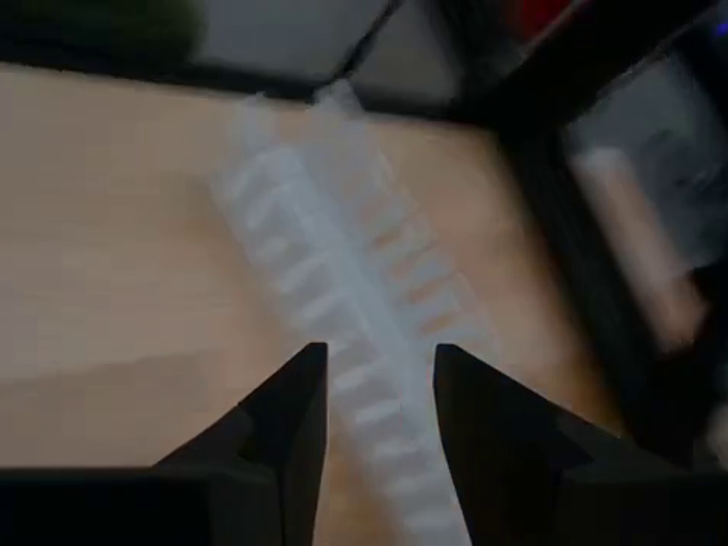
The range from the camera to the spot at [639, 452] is 0.063 m.
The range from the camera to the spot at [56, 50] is 0.183 m.
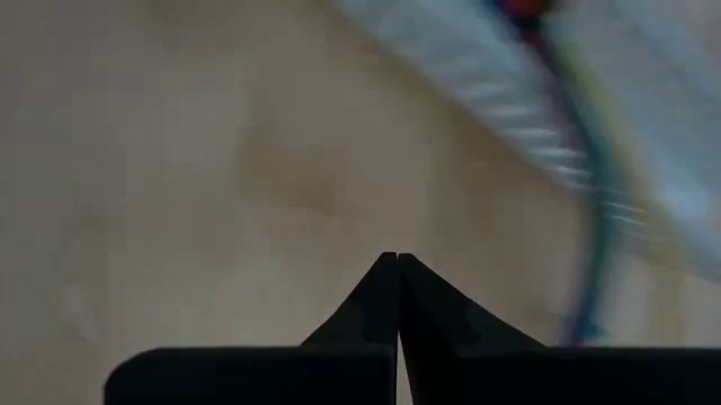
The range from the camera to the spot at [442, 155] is 0.166 m.
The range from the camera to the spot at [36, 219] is 0.142 m.
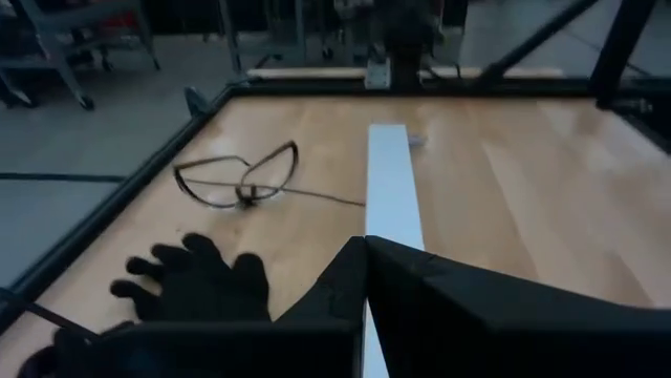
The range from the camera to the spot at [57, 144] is 2.390 m.
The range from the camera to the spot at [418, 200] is 0.417 m.
